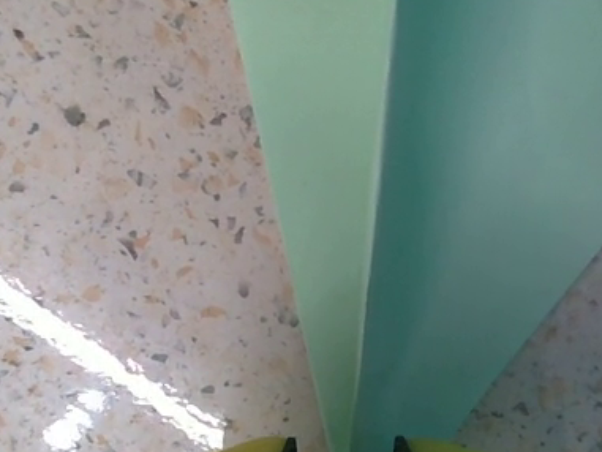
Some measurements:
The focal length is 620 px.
The distance from the camera to the surface at (x=54, y=370) is 11.1 centimetres.
The surface at (x=599, y=133) is at a depth of 9.4 centimetres.
The surface at (x=87, y=65) has a depth from the camera of 10.8 centimetres.
The surface at (x=87, y=65) and the surface at (x=135, y=45) sit about 0.9 centimetres from each other.
